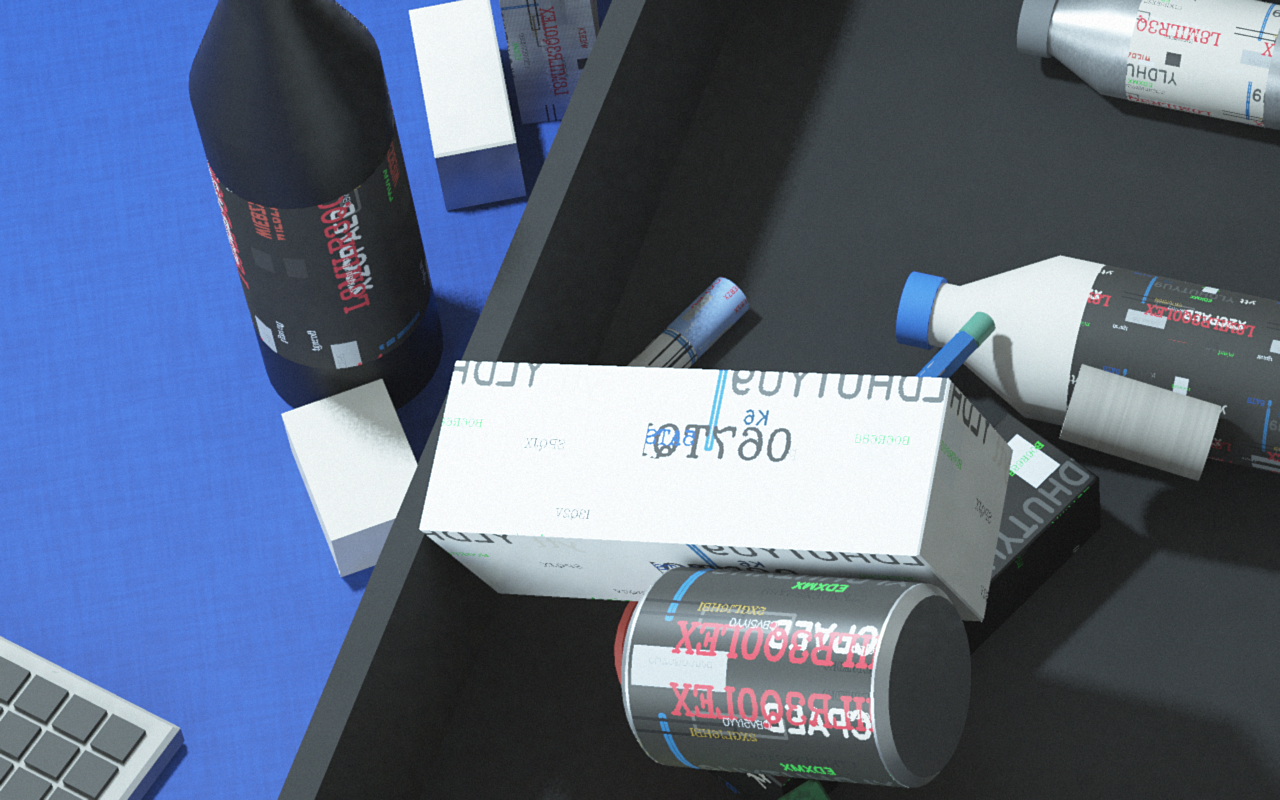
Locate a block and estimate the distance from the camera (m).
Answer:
(352, 469), 1.964 m

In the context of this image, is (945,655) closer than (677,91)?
Yes

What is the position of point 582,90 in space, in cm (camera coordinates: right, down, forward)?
(-2.3, -12.5, 194.5)

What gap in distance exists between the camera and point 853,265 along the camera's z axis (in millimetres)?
2028

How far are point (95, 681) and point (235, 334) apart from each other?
17.5cm

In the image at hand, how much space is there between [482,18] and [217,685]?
32.4 cm

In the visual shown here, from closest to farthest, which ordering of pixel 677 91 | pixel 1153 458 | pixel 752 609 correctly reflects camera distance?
pixel 752 609 → pixel 1153 458 → pixel 677 91

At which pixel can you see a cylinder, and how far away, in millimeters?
(1140, 422), 1885 millimeters

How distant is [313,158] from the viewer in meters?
1.863

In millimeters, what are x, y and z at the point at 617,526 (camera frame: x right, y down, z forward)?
(-8, 47, 1790)

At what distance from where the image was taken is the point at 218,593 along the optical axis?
1.969 meters

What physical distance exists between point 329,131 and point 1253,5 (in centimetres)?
41.6

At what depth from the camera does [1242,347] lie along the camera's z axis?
6.251ft

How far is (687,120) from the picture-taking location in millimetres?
2071

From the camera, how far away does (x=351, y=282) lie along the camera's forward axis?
193.2 cm

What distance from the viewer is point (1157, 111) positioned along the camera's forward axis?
2058mm

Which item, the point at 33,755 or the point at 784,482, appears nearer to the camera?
the point at 784,482

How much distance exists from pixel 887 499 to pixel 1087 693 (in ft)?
0.627

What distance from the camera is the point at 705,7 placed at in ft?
6.758
